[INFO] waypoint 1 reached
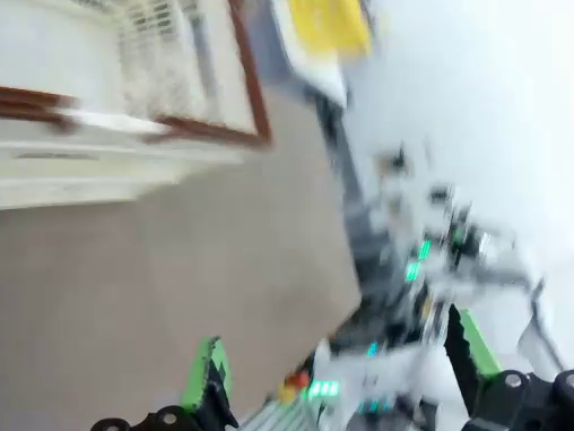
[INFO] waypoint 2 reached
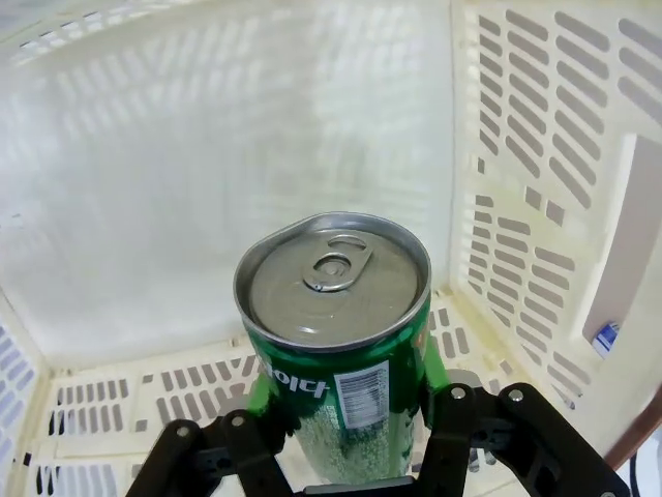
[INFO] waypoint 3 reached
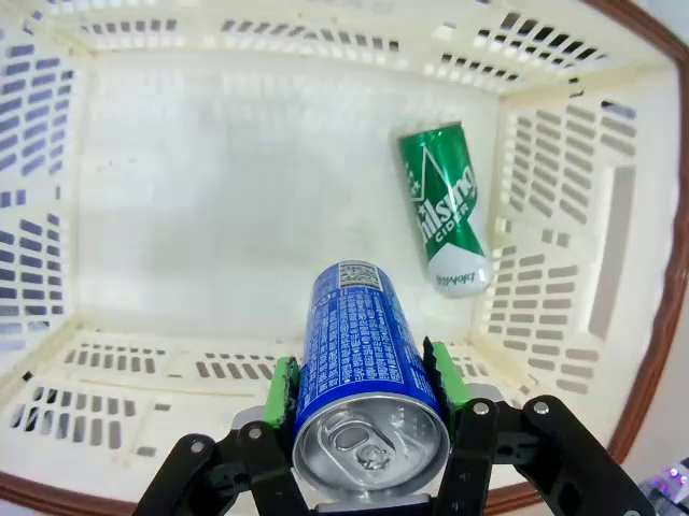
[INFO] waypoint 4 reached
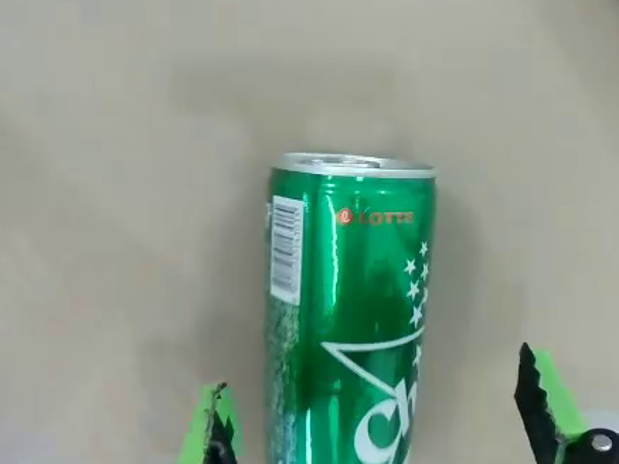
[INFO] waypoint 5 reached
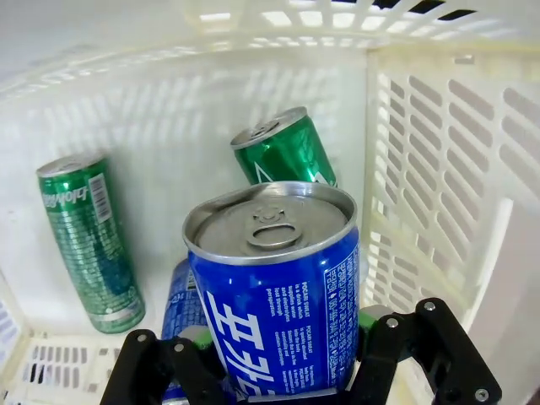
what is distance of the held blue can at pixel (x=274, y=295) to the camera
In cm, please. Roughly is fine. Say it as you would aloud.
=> Eight centimetres.
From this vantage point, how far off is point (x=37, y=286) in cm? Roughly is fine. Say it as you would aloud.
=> Twenty-three centimetres.
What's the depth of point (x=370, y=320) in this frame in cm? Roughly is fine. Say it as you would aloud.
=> Twelve centimetres.
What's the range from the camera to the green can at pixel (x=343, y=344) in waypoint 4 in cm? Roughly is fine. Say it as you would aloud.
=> Fourteen centimetres.
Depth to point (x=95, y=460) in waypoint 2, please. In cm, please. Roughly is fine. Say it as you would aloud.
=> Nineteen centimetres.
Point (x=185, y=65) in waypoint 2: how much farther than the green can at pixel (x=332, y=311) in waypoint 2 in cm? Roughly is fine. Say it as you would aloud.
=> Eight centimetres.
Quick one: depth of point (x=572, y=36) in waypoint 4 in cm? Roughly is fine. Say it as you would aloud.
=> Eighteen centimetres.
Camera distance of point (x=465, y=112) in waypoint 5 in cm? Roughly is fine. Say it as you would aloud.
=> Twelve centimetres.
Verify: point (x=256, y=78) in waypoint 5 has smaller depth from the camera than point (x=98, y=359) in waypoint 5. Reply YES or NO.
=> YES.
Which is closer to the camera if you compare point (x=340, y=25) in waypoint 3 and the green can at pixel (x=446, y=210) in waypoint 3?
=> Point (x=340, y=25) in waypoint 3.
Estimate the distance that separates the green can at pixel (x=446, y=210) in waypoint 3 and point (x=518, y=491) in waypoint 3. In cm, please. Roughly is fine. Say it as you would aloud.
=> Nineteen centimetres.
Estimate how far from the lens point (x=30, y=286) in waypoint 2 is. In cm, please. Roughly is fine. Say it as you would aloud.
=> Twenty-two centimetres.
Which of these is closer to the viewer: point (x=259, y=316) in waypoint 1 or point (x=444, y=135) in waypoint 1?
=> Point (x=259, y=316) in waypoint 1.
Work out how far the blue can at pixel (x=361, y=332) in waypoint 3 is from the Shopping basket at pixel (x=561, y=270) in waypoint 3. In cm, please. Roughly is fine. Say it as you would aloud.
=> Seventeen centimetres.
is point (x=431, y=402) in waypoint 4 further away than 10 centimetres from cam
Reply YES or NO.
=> YES.
